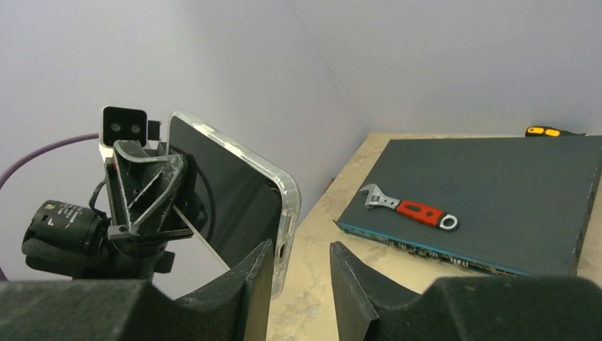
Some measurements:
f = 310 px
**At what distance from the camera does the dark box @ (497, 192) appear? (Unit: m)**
approximately 0.559 metres

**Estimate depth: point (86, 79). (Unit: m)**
approximately 0.599 metres

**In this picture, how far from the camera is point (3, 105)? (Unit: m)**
approximately 0.537 metres

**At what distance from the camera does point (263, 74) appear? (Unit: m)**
approximately 0.810 metres

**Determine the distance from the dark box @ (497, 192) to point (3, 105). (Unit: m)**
approximately 0.895 metres

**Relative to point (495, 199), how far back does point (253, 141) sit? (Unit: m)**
approximately 0.267 metres

